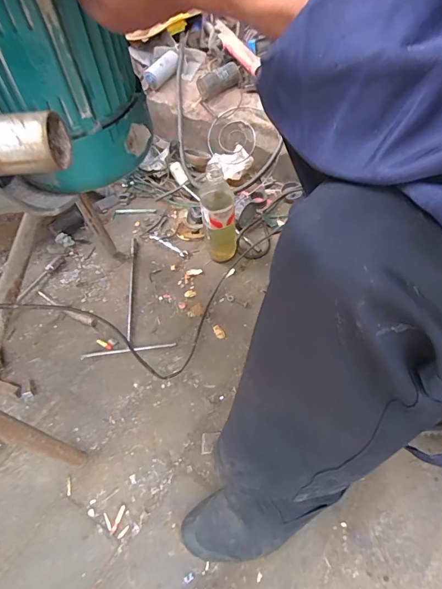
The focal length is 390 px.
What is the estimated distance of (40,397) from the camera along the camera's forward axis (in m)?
0.70

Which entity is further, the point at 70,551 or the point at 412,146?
the point at 70,551

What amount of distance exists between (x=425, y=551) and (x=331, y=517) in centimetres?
12.8

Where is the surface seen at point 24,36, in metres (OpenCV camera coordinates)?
(-0.135, -0.177, 0.264)

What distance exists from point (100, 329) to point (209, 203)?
1.083 feet

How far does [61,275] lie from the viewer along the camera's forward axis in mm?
881

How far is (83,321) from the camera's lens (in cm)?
79.0

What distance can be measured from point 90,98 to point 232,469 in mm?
365

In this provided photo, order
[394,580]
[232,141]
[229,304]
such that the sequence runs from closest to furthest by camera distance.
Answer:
[394,580] → [229,304] → [232,141]

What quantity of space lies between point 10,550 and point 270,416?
0.51m

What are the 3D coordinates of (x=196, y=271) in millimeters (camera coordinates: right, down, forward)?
(-54, -51, 854)

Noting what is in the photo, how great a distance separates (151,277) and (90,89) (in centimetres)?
56.6

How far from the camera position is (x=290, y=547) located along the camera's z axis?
53.9 centimetres

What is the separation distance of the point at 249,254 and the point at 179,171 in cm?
34.1

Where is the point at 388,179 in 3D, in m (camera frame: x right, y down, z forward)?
(0.080, -0.055, 0.185)

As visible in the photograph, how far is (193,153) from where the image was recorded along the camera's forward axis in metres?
1.09

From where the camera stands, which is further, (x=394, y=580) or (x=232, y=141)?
(x=232, y=141)

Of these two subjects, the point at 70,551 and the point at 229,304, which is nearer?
the point at 70,551

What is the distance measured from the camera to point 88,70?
0.977 feet

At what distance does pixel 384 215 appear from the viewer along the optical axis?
182 millimetres

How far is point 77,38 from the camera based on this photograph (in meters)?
0.28

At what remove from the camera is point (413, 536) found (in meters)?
0.54

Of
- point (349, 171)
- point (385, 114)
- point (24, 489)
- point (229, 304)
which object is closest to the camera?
point (385, 114)
